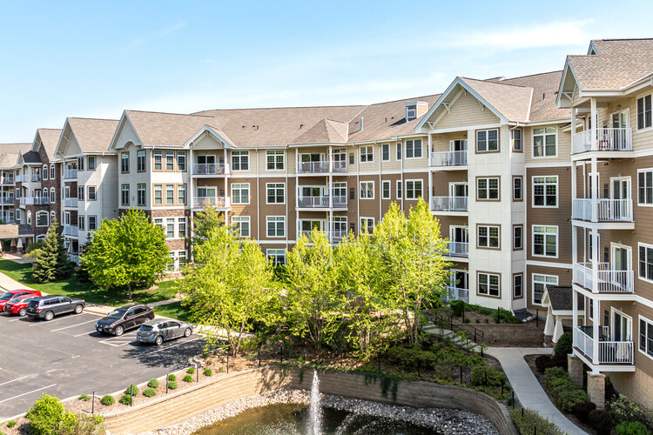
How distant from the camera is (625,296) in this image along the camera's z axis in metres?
21.9

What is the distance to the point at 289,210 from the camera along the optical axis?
46.5 m

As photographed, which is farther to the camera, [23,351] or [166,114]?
[166,114]

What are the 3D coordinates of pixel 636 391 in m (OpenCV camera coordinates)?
(11.73, 6.66, 21.61)

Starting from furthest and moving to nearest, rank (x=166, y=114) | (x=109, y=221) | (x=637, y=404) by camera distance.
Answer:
(x=166, y=114) → (x=109, y=221) → (x=637, y=404)

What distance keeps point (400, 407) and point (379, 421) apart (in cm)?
161

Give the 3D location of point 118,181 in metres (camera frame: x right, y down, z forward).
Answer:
(-18.62, -3.23, 48.16)

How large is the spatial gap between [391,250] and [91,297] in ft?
82.1

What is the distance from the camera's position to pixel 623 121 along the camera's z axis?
2328 cm

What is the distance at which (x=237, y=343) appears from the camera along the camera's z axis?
2910cm

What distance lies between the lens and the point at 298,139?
46.1 metres

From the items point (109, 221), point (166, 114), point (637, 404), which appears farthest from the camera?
point (166, 114)

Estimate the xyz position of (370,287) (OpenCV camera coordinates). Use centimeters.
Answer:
(222, 362, 2845)

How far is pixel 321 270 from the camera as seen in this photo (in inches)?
1135

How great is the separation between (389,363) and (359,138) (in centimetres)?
2124

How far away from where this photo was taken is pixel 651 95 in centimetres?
2063

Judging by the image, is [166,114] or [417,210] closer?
[417,210]

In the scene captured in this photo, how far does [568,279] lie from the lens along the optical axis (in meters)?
32.9

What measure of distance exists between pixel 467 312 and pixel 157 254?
22010 millimetres

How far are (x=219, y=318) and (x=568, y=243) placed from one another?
20.5 metres

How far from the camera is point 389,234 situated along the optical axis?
2954 cm

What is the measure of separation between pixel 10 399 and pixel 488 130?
95.4 feet
